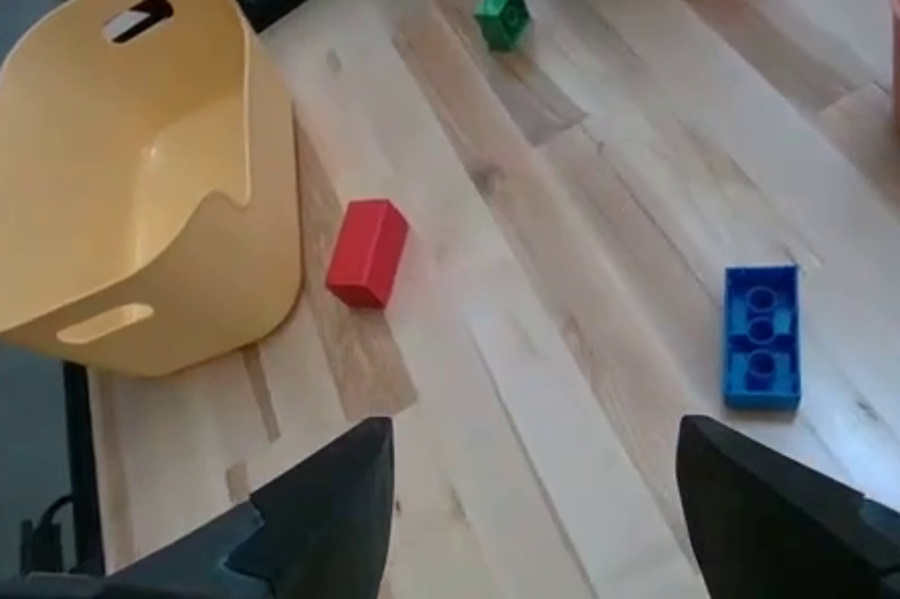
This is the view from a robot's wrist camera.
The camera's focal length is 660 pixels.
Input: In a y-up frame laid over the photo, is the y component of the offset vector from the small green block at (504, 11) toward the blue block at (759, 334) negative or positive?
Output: negative
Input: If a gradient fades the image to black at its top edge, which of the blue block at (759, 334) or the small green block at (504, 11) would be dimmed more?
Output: the small green block
